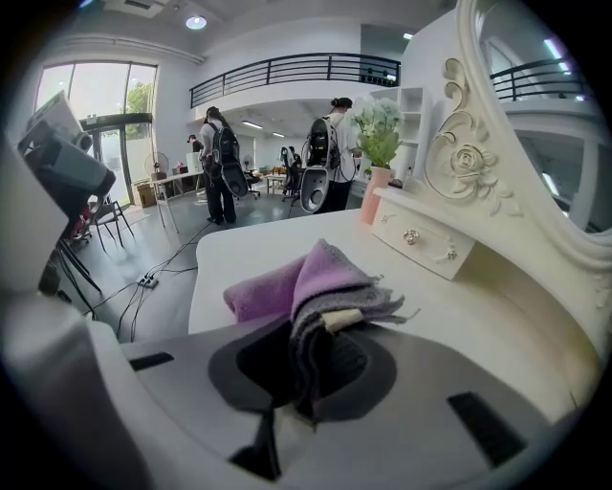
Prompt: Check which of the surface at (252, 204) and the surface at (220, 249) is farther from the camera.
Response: surface at (252, 204)

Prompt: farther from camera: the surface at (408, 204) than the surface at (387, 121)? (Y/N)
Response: N

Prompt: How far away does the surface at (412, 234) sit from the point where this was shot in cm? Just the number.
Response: 19.4

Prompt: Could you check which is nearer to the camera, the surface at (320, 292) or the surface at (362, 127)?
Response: surface at (320, 292)

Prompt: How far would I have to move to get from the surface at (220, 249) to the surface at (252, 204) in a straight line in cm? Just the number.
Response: 301.2

